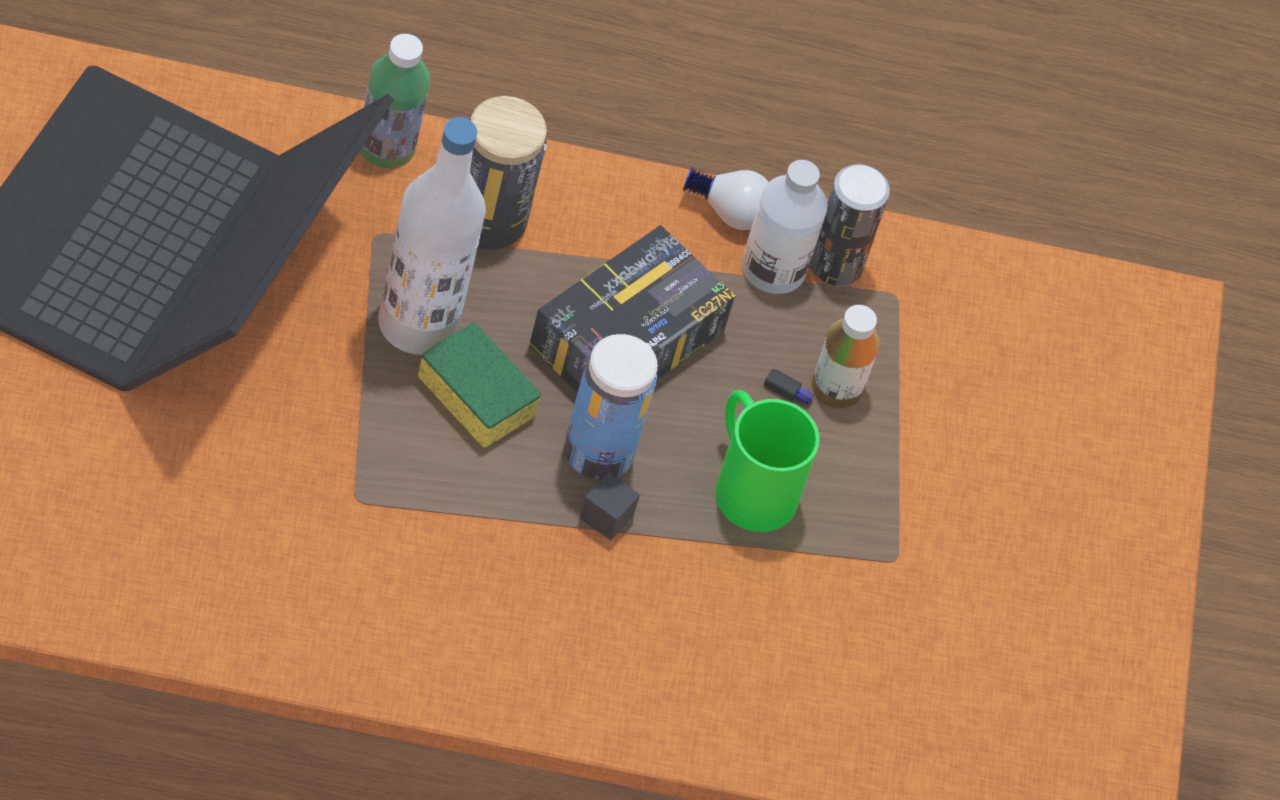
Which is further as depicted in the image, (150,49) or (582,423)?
(150,49)

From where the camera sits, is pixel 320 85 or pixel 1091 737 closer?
pixel 1091 737

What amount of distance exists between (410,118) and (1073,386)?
68.1 cm

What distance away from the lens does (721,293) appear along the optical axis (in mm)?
4843

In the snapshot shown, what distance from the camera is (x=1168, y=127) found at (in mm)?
6086

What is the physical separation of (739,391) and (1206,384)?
494 mm

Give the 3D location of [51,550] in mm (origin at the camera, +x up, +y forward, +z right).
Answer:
(-135, 4644, -529)

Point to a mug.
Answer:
(765, 462)

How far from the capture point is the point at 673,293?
4834 millimetres

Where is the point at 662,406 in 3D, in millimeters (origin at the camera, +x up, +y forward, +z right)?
(-6, 4836, 21)

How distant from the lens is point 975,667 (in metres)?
4.733

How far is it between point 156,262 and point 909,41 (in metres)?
1.517

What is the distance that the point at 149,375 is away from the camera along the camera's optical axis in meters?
4.707

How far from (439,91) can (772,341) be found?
3.751 feet

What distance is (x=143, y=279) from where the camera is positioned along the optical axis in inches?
189.26

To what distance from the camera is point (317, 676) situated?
4.615 metres

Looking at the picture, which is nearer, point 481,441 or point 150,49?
point 481,441

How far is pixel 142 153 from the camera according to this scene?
4887 millimetres

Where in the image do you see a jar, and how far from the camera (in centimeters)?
(507, 166), 479.3 centimeters
